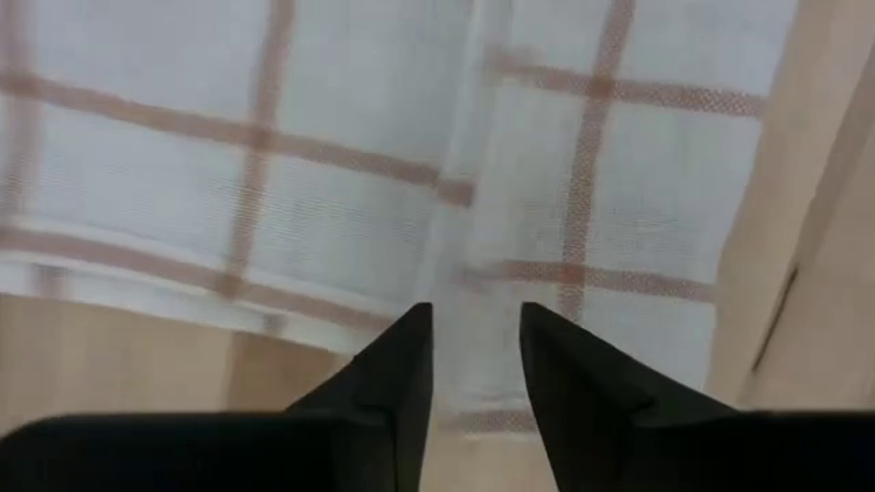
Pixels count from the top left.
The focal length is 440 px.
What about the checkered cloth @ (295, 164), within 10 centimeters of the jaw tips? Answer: yes
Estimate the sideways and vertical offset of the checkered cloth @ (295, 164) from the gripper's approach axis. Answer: left: 5.6 centimeters and up: 3.3 centimeters
